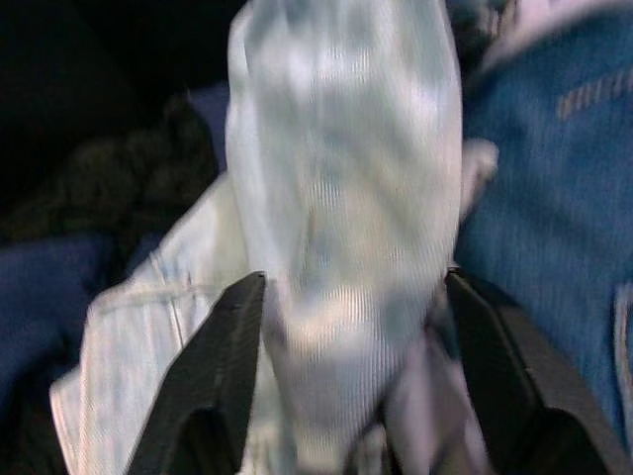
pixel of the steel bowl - no steel bowl in this image
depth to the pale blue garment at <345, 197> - 10.0 centimetres
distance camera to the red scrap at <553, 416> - not in the image
